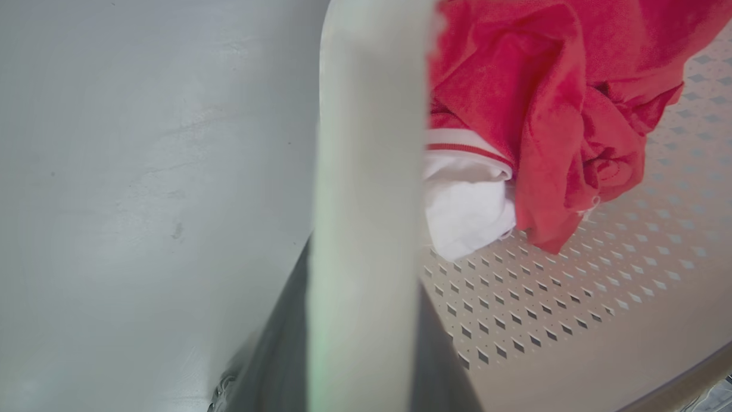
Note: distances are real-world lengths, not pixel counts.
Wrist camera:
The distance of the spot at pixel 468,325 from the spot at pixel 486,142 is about 12.1cm.
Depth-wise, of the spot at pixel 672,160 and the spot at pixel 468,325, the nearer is the spot at pixel 468,325.
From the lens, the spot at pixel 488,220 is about 18.2cm away.
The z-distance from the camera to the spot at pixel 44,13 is 14.3cm.
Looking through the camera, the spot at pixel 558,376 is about 16.9cm away.
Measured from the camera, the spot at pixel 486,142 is 16.9cm away.
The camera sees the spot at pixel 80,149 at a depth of 17.6cm.
